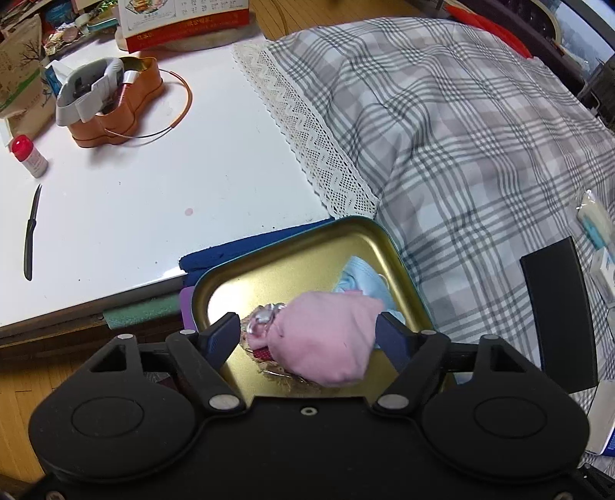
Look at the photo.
Operator: Between point (122, 238) and point (140, 442), which is further from where the shot was taken?
Robot: point (122, 238)
Operator: Between point (280, 166) and point (267, 406), which is further from where the shot was taken?
Robot: point (280, 166)
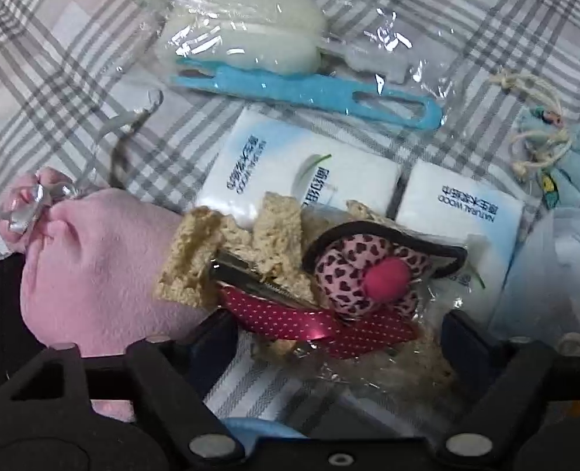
Operator: Between point (129, 86) and point (576, 253), which is further from where the shot was taken?
Robot: point (129, 86)
Operator: Between point (69, 205) and point (125, 187), which is further from where the shot was taken?
Robot: point (125, 187)
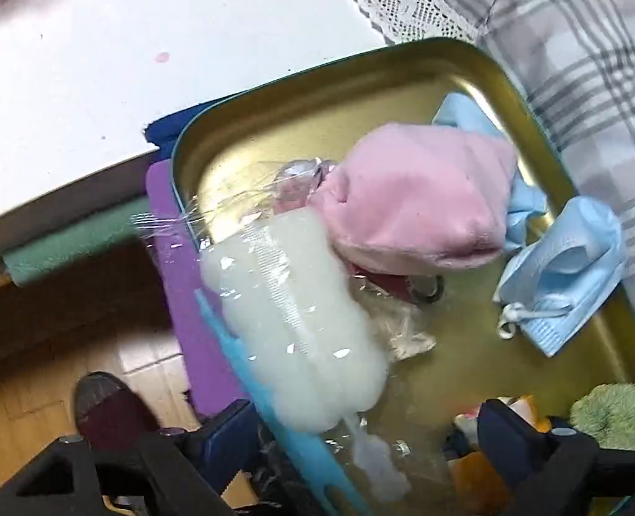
Operator: Between point (533, 85) and point (577, 271), which is further from where the shot was taken?
Robot: point (533, 85)
Operator: Between point (397, 289) and point (96, 435), which is further from where the shot was taken?
Robot: point (96, 435)
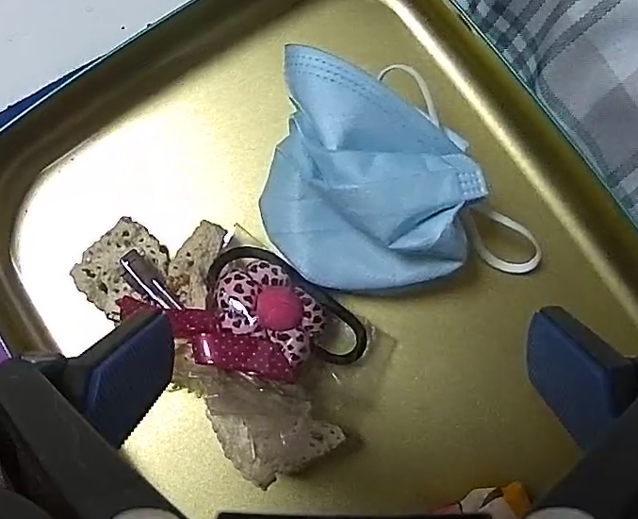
Operator: Between point (364, 53) and point (298, 325), which is further from where the shot was taken?
Robot: point (364, 53)
